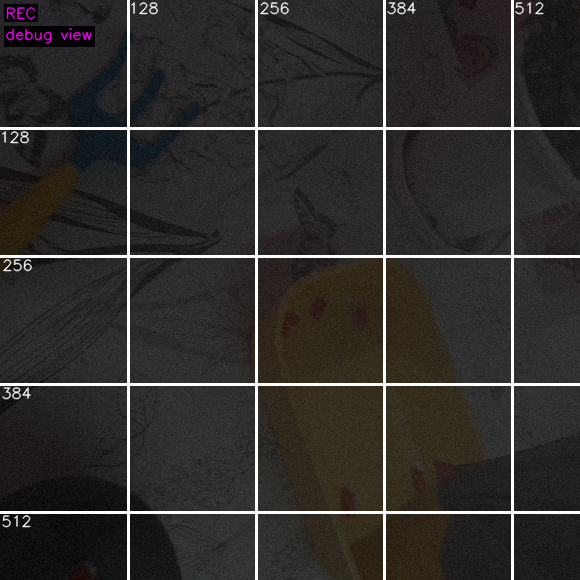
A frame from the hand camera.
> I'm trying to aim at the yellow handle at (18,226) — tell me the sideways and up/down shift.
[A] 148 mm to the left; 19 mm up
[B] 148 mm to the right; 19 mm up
[A]
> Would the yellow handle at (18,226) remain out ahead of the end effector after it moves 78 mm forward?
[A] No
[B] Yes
[B]
